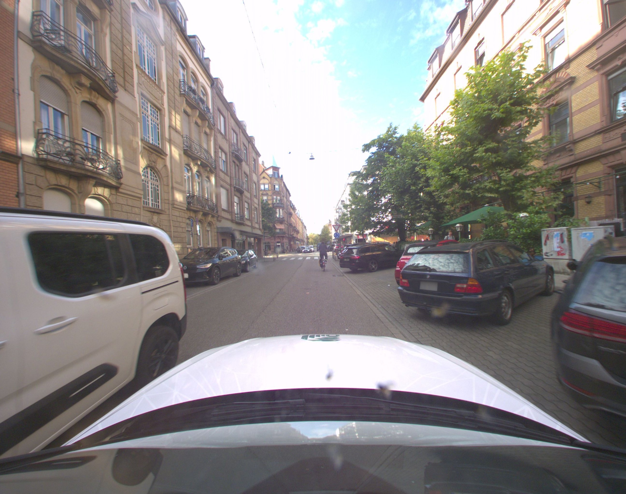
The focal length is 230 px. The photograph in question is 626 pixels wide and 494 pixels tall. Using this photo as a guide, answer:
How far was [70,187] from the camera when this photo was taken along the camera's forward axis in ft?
25.9

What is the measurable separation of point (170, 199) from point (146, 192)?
1384 mm

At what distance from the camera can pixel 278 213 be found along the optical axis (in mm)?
57459

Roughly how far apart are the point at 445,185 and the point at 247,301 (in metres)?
11.1

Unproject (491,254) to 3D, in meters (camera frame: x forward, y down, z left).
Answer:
(4.91, 0.18, -3.65)

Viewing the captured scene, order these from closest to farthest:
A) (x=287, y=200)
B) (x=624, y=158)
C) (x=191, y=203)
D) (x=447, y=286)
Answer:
(x=447, y=286) < (x=624, y=158) < (x=191, y=203) < (x=287, y=200)

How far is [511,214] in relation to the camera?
10.5m

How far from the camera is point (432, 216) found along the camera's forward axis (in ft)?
51.3

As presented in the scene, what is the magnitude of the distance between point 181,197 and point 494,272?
51.0 feet

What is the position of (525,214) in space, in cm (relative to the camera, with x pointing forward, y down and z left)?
(892, -118, -792)

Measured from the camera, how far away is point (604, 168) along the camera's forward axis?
30.9 ft

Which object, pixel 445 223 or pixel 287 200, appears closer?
pixel 445 223

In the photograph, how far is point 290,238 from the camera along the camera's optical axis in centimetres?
7185

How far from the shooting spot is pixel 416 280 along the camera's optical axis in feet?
14.6

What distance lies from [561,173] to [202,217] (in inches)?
823

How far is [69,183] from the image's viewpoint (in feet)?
25.9

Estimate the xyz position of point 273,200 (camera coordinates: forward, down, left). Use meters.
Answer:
(57.33, -10.84, 10.69)

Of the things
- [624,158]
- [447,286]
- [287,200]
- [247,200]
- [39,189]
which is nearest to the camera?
[447,286]

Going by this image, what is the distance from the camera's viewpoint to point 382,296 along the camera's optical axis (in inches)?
264

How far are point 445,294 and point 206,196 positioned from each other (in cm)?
1909

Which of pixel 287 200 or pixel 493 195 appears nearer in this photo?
pixel 493 195

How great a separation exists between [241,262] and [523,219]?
12545 mm

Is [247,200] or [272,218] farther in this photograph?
[272,218]
